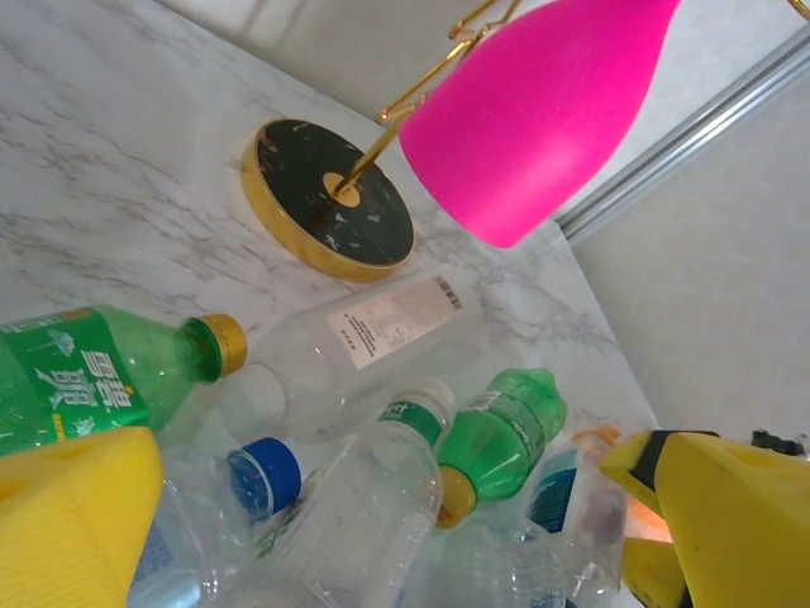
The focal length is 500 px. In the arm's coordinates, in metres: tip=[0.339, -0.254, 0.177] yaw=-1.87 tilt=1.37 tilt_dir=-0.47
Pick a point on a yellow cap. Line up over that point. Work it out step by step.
Yellow cap: pixel (460, 500)
Going straight down, the gripper lands at: (185, 584)
Offset right in the picture ≈ 0.135 m
Offset up in the picture ≈ 0.069 m
Picture right, in the arm's axes = (cos(yaw), sin(yaw)) = (cos(-1.87), sin(-1.87)) = (-0.295, -0.956)
Picture up, in the arm's axes = (-sin(yaw), cos(yaw)) = (0.956, -0.295)
Move = offset right × picture right + offset up × picture up = 0.135 × (-0.295, -0.956) + 0.069 × (0.956, -0.295) = (0.026, -0.149) m
Goal = tip + move = (0.339, -0.254) + (0.026, -0.149) = (0.365, -0.403) m
Distance to move = √(0.026² + (-0.149)²) = 0.151 m
Lined up already (within 0.02 m)? 0.151 ≥ 0.02, so no
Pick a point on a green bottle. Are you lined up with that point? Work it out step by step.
Green bottle: pixel (499, 437)
Going straight down, the gripper lands at: (185, 584)
Offset right in the picture ≈ 0.157 m
Offset up in the picture ≈ 0.109 m
Picture right, in the arm's axes = (cos(yaw), sin(yaw)) = (cos(-1.87), sin(-1.87)) = (-0.295, -0.956)
Picture up, in the arm's axes = (-sin(yaw), cos(yaw)) = (0.956, -0.295)
Move = offset right × picture right + offset up × picture up = 0.157 × (-0.295, -0.956) + 0.109 × (0.956, -0.295) = (0.058, -0.182) m
Goal = tip + move = (0.339, -0.254) + (0.058, -0.182) = (0.397, -0.436) m
Distance to move = √(0.058² + (-0.182)²) = 0.191 m
Lined up (within 0.02 m)? 0.191 ≥ 0.02, so no
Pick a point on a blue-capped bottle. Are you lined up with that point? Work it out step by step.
Blue-capped bottle: pixel (198, 550)
Going straight down, the gripper lands at: (185, 584)
Offset right in the picture ≈ 0.001 m
Offset up in the picture ≈ 0.011 m
Picture right, in the arm's axes = (cos(yaw), sin(yaw)) = (cos(-1.87), sin(-1.87)) = (-0.295, -0.956)
Picture up, in the arm's axes = (-sin(yaw), cos(yaw)) = (0.956, -0.295)
Move = offset right × picture right + offset up × picture up = 0.001 × (-0.295, -0.956) + 0.011 × (0.956, -0.295) = (0.010, -0.004) m
Goal = tip + move = (0.339, -0.254) + (0.010, -0.004) = (0.349, -0.258) m
Distance to move = √(0.010² + (-0.004)²) = 0.011 m
Lined up (within 0.02 m)? 0.011 < 0.02, so yes
